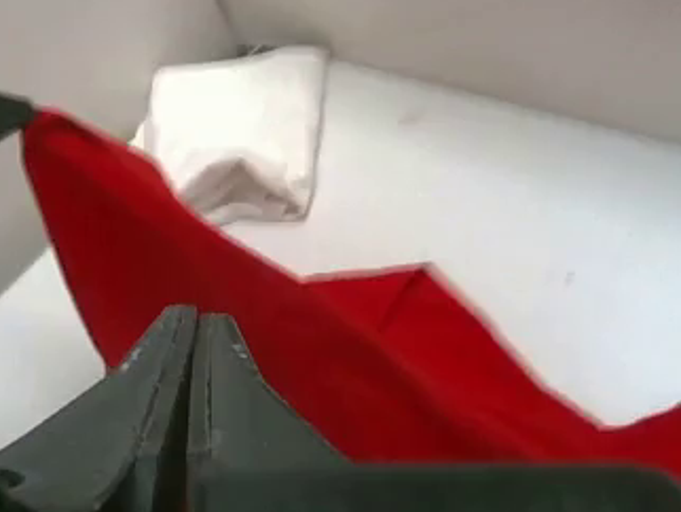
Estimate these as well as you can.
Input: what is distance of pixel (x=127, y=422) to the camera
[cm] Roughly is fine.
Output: Pixel (x=127, y=422) sits about 9 cm away.
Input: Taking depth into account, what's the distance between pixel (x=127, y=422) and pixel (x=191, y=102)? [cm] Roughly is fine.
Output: My estimate is 85 cm.
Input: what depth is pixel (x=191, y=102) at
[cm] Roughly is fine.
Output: 91 cm.
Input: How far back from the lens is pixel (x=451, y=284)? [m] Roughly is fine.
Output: Estimated at 0.71 m.
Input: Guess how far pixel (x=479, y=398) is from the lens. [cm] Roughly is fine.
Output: Looks like 64 cm.
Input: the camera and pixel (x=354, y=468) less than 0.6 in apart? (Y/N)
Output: N
